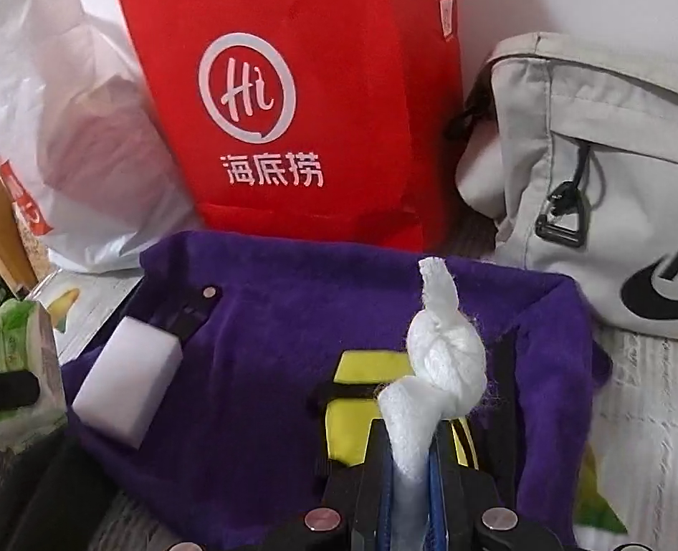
[request] Which lies at a shorter distance from the camera: the white block near (128, 367) or the knotted white cloth near (437, 356)?
[reply] The knotted white cloth.
[request] Say the depth of pixel (557, 288). I need it in mm.
[reply] 244mm.
[request] Pixel (84, 376) is further than pixel (298, 463) by how much in mm?
[reply] 59mm.
[request] distance from camera to pixel (492, 521) in mm?
[reply] 68mm.
